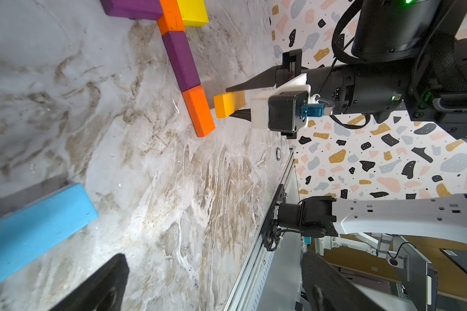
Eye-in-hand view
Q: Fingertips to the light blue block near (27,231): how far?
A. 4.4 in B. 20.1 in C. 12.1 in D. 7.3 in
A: A.
